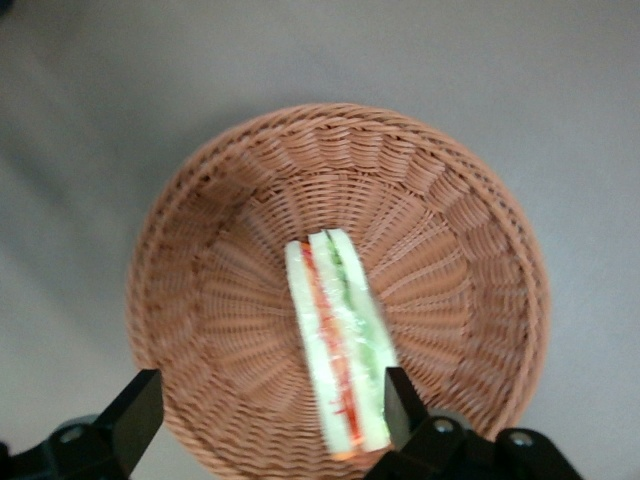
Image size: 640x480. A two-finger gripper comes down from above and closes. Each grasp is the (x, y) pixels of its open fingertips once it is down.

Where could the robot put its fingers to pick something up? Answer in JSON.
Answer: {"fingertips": [[296, 387], [412, 359]]}

